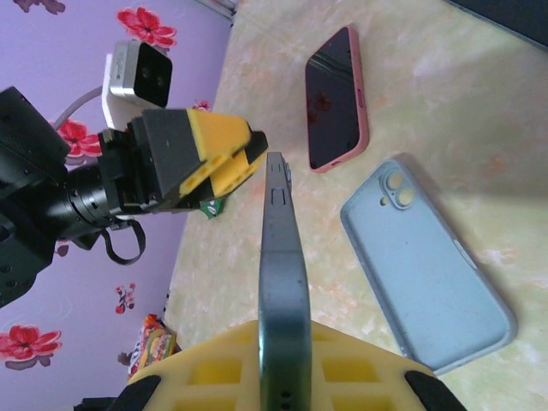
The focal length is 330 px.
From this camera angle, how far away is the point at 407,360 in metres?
0.068

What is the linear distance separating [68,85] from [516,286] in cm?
74.1

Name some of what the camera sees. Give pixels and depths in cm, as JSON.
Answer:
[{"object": "held phone", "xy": [281, 248], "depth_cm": 6.9}, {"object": "pink-edged phone", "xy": [336, 99], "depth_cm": 33.8}]

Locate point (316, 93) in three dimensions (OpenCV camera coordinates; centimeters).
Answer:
(4.4, -12.4, 36.7)

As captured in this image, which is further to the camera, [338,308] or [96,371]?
[96,371]

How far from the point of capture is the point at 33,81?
1.963 feet

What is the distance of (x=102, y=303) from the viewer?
2.277 ft

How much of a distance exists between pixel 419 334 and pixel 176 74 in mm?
703

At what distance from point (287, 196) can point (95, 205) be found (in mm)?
217

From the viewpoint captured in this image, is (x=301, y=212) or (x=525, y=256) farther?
(x=301, y=212)

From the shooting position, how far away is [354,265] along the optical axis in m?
0.287

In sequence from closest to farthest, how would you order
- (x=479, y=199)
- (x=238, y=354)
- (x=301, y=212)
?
(x=238, y=354), (x=479, y=199), (x=301, y=212)

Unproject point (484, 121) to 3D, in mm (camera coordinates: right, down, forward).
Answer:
(139, -57, 221)

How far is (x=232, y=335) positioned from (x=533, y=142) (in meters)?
0.210

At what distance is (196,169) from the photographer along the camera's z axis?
21.1 cm

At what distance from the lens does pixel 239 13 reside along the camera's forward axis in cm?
66.4

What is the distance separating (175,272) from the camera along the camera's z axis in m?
0.655

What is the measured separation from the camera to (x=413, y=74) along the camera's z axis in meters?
0.277
